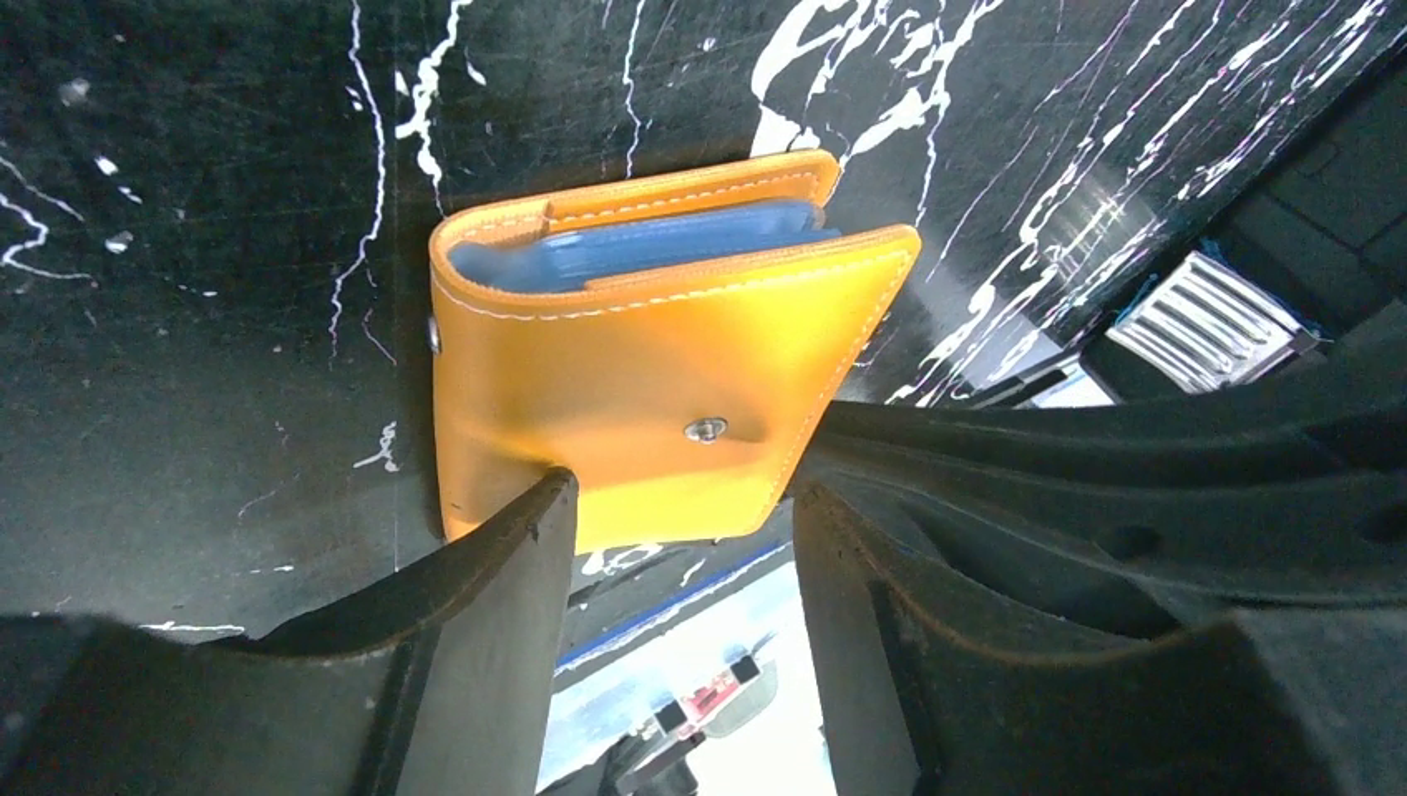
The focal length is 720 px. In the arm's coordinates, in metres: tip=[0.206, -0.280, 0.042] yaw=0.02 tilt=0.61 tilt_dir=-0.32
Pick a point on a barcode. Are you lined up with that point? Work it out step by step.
Barcode: at (1200, 322)
Where the gripper would land if it went straight down: (666, 472)
Offset right in the image ~ 0.330 m
Offset up in the image ~ -0.181 m, after correcting for the viewing angle (in raw pixels, the point is above the landing spot)
Image right, in the arm's axes = (cos(yaw), sin(yaw)) = (cos(0.02), sin(0.02)) = (1.000, 0.020)
Image up, in the arm's axes = (-sin(yaw), cos(yaw)) = (-0.020, 1.000)
Move = offset right * image right + offset up * image up = 0.330 * (1.000, 0.020) + (-0.181) * (-0.020, 1.000) = (0.334, -0.174) m
Goal = tip + move = (0.206, -0.280) + (0.334, -0.174) = (0.540, -0.454) m
Distance to move = sqrt(0.334**2 + (-0.174)**2) = 0.377 m
Lined up (within 0.02 m)? 0.377 >= 0.02, so no
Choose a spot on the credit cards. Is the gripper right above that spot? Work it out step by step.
Credit cards: at (647, 247)
Where the gripper would land if it went straight down: (666, 472)
Offset right in the image ~ 0.006 m, after correcting for the viewing angle (in raw pixels, the point is left of the landing spot)
Offset up in the image ~ 0.055 m
Image right, in the arm's axes = (cos(yaw), sin(yaw)) = (cos(0.02), sin(0.02)) = (1.000, 0.020)
Image up, in the arm's axes = (-sin(yaw), cos(yaw)) = (-0.020, 1.000)
Move = offset right * image right + offset up * image up = 0.006 * (1.000, 0.020) + 0.055 * (-0.020, 1.000) = (0.005, 0.055) m
Goal = tip + move = (0.206, -0.280) + (0.005, 0.055) = (0.211, -0.225) m
Distance to move = sqrt(0.005**2 + 0.055**2) = 0.055 m
Lined up (within 0.02 m)? 0.055 >= 0.02, so no
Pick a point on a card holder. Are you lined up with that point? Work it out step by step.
Card holder: at (664, 382)
Where the gripper would land if it went straight down: (666, 472)
Offset right in the image ~ 0.002 m
Offset up in the image ~ 0.035 m
Image right, in the arm's axes = (cos(yaw), sin(yaw)) = (cos(0.02), sin(0.02)) = (1.000, 0.020)
Image up, in the arm's axes = (-sin(yaw), cos(yaw)) = (-0.020, 1.000)
Move = offset right * image right + offset up * image up = 0.002 * (1.000, 0.020) + 0.035 * (-0.020, 1.000) = (0.001, 0.035) m
Goal = tip + move = (0.206, -0.280) + (0.001, 0.035) = (0.207, -0.245) m
Distance to move = sqrt(0.001**2 + 0.035**2) = 0.035 m
Lined up (within 0.02 m)? 0.035 >= 0.02, so no
